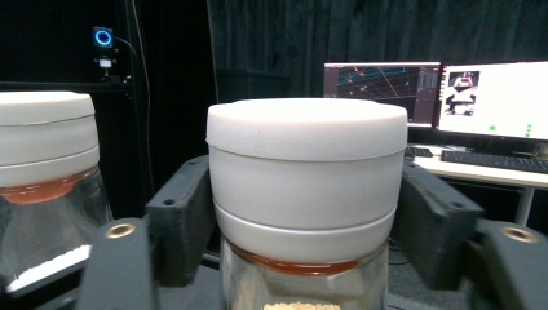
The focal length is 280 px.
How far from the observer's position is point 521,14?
1.822m

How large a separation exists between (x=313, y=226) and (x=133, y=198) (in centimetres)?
142.9

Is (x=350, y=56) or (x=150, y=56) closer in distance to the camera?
(x=150, y=56)

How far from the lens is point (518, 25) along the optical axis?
1.840 metres

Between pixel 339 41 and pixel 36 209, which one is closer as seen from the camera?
pixel 36 209

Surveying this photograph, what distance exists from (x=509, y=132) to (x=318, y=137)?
196.3cm

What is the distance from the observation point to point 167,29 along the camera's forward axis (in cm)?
113.5

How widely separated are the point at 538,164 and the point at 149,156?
1761 mm

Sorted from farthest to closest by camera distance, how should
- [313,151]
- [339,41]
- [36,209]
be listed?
[339,41]
[36,209]
[313,151]

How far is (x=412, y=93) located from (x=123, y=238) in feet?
6.889

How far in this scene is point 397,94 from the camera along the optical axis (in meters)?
1.915

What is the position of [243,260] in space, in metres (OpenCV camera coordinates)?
(-0.008, 0.029, 0.076)

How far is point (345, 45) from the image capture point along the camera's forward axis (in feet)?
7.284

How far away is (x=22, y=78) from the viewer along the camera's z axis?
895 millimetres

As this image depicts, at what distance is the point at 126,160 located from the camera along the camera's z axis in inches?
50.02

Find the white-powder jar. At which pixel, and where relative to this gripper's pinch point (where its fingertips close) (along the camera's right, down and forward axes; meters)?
(44, 149), offset (-0.095, -0.009, -0.007)

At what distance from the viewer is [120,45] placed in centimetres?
114.7

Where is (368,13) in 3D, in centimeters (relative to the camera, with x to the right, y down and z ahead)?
(72.8, -107.8, 213.1)
